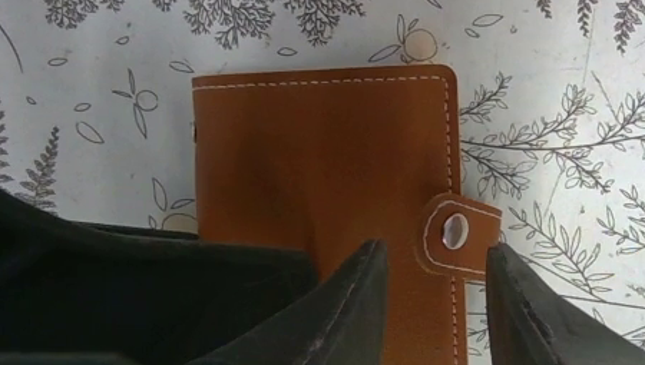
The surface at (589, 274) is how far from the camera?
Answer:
0.186 metres
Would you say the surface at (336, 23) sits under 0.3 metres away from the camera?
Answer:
yes
